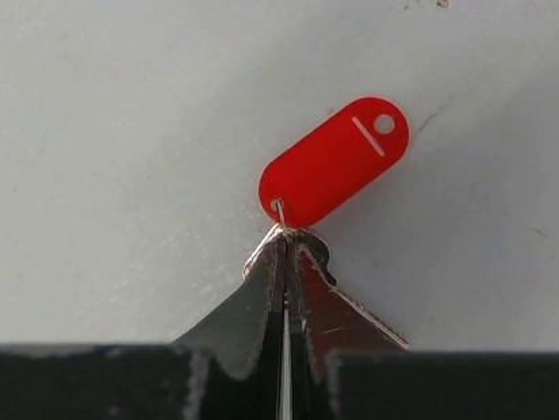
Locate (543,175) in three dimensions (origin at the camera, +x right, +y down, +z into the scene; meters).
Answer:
(0.077, -0.010, 0.152)

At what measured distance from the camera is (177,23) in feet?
0.53

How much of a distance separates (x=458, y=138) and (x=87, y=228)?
11.6cm

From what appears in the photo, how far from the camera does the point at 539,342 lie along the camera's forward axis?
0.15 meters

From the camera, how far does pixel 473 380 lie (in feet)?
0.11

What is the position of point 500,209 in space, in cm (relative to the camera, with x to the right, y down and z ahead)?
(6.4, 0.0, 15.3)

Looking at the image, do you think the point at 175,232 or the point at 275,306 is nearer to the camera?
the point at 275,306

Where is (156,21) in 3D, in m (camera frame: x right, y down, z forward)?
(-0.038, -0.059, 0.163)

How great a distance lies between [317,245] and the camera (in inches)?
6.13

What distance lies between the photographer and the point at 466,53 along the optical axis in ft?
0.51

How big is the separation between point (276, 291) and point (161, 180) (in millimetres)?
71

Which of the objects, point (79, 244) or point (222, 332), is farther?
point (79, 244)

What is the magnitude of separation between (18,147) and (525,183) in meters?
0.15

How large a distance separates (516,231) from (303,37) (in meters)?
0.09

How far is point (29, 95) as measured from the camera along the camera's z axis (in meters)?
0.17

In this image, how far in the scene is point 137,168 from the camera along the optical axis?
0.16 metres

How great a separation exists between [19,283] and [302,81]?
10.8cm

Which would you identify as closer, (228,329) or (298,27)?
(228,329)

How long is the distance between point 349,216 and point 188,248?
0.05 meters

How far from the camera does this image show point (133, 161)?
0.16 meters

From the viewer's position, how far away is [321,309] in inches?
3.81
